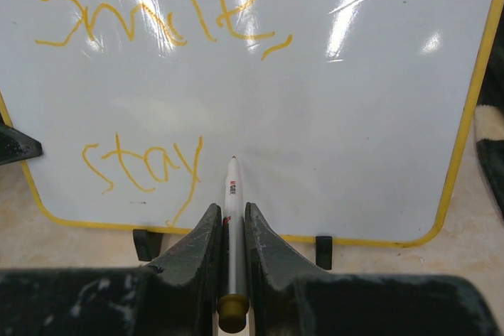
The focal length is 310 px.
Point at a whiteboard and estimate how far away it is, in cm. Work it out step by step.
Position in the image: (158, 84)
Endpoints: (11, 118), (460, 118)
Span in the image = 460 - 11 = 449 px
True span ≈ 34.0 cm
Depth = focal length × true span / span in the image = 310 × 34.0 / 449 = 23.5 cm
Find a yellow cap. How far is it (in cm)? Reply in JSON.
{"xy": [232, 305], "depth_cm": 8.8}
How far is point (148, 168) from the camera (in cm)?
25.4
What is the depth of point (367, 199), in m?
0.231
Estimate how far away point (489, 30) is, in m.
0.173
